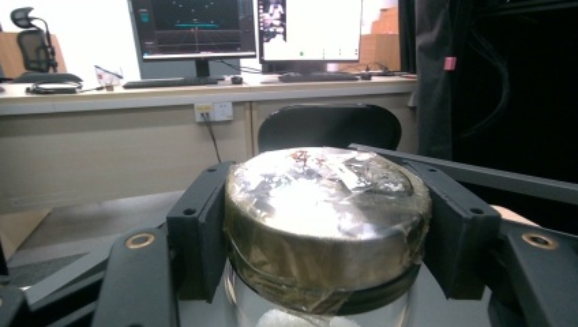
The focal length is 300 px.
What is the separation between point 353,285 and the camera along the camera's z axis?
0.064m

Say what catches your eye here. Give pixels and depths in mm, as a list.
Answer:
- monitor screens [310,32]: 1688 mm
- jar [326,225]: 65 mm

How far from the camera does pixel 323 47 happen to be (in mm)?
1731

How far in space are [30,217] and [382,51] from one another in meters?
2.250

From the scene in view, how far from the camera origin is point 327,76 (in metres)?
1.679

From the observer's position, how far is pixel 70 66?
2343 millimetres

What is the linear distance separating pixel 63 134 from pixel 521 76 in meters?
1.926

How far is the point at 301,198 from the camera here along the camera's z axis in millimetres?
75

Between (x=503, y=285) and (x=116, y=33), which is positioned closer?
(x=503, y=285)

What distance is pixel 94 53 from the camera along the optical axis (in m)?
2.352

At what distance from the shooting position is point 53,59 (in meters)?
2.234

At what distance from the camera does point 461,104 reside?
1380 millimetres

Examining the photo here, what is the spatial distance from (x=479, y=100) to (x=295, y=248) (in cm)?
158.3

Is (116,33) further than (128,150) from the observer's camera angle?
Yes

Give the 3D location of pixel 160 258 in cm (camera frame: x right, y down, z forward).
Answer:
(-2.6, 1.9, 6.1)

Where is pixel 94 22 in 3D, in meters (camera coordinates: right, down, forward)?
(-1.512, -1.104, 2.288)

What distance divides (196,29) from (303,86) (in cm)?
65.6
